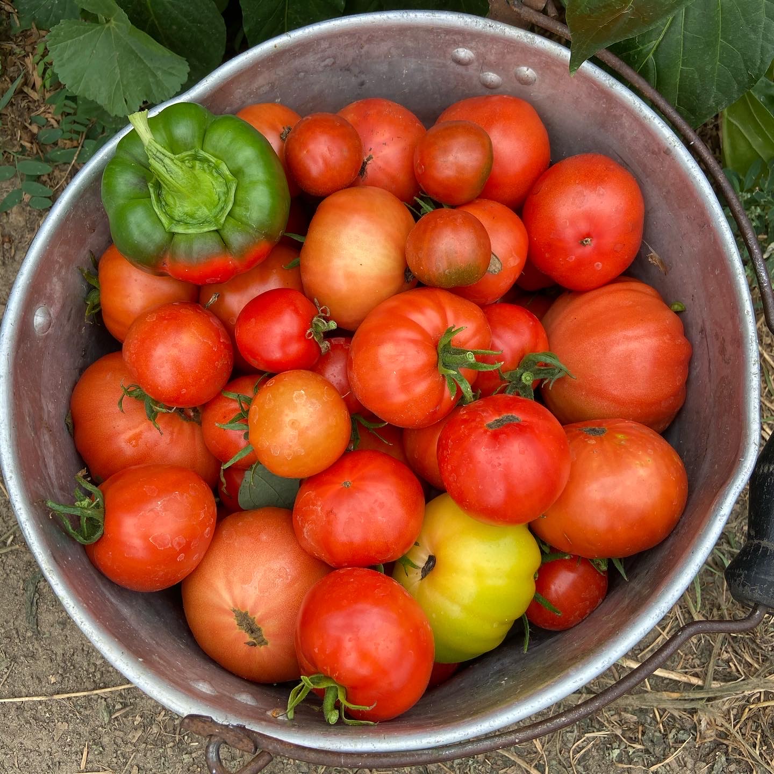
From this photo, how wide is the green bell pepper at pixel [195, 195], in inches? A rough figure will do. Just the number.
3

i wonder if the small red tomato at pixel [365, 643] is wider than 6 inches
no

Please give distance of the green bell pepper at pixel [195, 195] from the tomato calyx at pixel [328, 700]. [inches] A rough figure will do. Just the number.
10

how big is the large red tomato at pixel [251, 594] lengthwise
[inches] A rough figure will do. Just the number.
3

